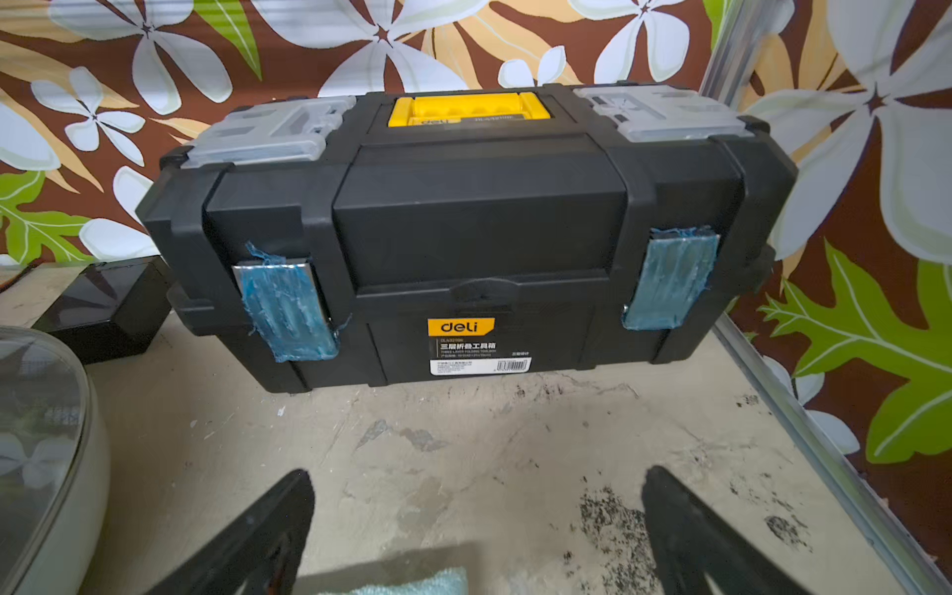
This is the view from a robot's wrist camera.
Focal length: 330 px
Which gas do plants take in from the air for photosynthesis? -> Carbon dioxide
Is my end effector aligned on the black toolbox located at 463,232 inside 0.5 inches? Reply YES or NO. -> NO
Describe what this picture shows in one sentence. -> A closed black deli toolbox with blue-covered patches on its front sits on a worn, stained surface in front of a brown floral backdrop, with two dark gripper fingers at the bottom of the view.
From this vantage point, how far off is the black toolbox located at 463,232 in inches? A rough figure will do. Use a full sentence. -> The distance from the camera to the black toolbox located at 463,232 comes out to 8 inches.
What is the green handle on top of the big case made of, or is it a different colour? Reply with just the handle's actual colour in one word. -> Yellow
